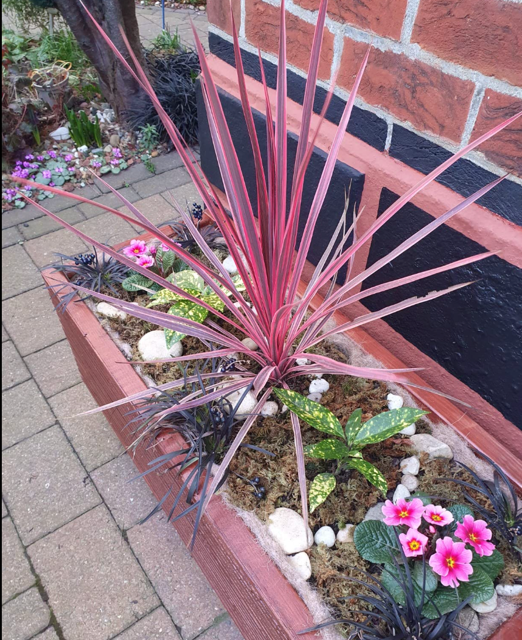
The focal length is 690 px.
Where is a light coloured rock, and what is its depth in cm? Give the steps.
Position in the image: (289, 530)
Edges: (274, 511), (305, 549)
Span in the image = √((305 - 274)² + (549 - 511)²) = 49 px
Physical span ≈ 5.8 cm
Depth = focal length × physical span / span in the image = 690 × 5.8 / 49 = 81.7 cm
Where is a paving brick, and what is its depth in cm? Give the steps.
Position in the image: (86, 427)
Edges: (63, 391), (107, 460)
Span in the image = √((107 - 63)² + (460 - 391)²) = 82 px
Physical span ≈ 14.7 cm
Depth = focal length × physical span / span in the image = 690 × 14.7 / 82 = 123.7 cm
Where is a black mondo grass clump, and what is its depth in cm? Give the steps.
Position in the image: (196, 435)
Edges: (191, 547), (204, 361)
Span in the image = √((204 - 191)² + (547 - 361)²) = 186 px
Physical span ≈ 23.7 cm
Depth = focal length × physical span / span in the image = 690 × 23.7 / 186 = 87.9 cm
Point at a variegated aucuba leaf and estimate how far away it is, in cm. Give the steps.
Position in the image: (387, 425)
Edges: (353, 441), (421, 409)
Span in the image = √((421 - 353)² + (441 - 409)²) = 75 px
Physical span ≈ 9.0 cm
Depth = focal length × physical span / span in the image = 690 × 9.0 / 75 = 82.8 cm
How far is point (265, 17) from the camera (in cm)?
100.5
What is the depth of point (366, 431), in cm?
84.4
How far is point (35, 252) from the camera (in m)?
1.620
